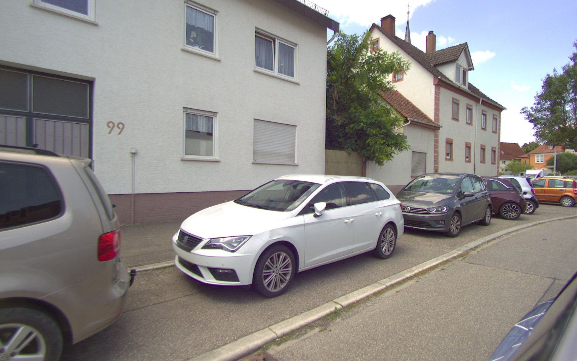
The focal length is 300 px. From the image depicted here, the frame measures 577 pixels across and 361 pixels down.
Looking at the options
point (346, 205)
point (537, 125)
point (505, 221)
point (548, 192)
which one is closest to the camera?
point (346, 205)

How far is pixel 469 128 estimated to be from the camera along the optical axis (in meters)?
21.7

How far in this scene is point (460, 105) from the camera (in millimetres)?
20608

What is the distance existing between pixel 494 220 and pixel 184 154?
32.7ft

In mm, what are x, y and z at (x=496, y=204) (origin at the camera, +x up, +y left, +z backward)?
(-952, -7584, -10709)

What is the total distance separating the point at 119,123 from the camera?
717 cm

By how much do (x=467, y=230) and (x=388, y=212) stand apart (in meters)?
4.10

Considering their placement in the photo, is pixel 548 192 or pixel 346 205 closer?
pixel 346 205

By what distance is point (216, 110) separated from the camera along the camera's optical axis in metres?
8.90

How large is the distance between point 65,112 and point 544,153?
97279 millimetres

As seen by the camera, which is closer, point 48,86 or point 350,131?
point 48,86

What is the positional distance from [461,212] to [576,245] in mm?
2264

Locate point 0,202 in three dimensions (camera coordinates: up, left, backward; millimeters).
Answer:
(-214, 2546, -2672)

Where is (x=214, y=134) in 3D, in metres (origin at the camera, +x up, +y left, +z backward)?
(1.24, 2.11, -8.97)

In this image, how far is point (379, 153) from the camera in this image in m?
12.4

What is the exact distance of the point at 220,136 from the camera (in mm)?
9001

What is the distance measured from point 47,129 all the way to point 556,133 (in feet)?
84.9

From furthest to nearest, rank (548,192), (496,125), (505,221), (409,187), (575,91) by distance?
(496,125), (575,91), (548,192), (505,221), (409,187)

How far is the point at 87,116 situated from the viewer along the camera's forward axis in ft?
23.1

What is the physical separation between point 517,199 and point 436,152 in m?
8.45

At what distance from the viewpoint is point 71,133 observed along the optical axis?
686 cm

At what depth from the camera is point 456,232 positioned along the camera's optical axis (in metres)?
7.43
